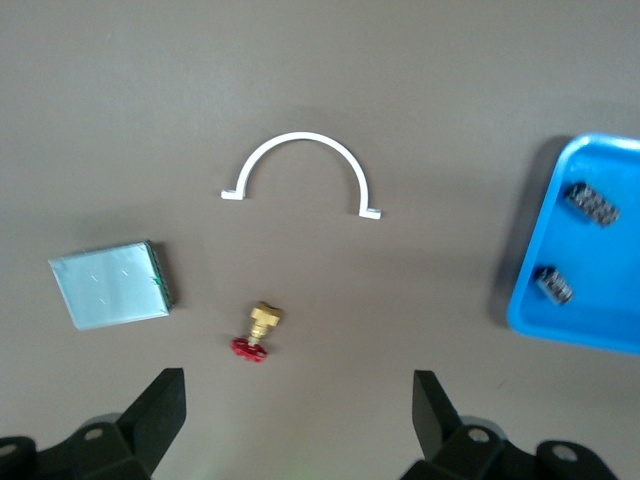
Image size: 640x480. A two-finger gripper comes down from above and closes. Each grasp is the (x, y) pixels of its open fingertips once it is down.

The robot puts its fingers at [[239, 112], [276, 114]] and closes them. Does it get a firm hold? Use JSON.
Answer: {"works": false, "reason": "misses"}

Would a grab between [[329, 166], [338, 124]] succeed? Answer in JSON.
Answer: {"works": true}

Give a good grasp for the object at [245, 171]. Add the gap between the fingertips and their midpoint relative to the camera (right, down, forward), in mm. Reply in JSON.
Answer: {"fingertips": [[308, 147], [311, 125]], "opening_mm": 27, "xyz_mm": [-16, -132, 473]}

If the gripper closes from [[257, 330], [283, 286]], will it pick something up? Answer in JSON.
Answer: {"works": false, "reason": "finger_hits_object"}

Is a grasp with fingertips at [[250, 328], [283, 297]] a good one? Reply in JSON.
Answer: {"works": false, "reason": "finger_hits_object"}

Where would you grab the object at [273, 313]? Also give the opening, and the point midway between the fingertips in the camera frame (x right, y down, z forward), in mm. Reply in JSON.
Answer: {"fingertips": [[246, 323], [274, 333]], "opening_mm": 42, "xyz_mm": [-87, 117, 540]}

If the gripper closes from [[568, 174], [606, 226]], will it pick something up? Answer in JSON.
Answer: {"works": true}

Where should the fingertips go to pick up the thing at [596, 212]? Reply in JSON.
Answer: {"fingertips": [[569, 218], [598, 188]]}

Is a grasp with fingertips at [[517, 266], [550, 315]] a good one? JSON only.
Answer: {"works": false, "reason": "slips"}

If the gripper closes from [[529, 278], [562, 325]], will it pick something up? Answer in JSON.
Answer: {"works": false, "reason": "blocked"}

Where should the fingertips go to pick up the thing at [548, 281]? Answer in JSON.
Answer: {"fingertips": [[532, 293], [564, 271]]}

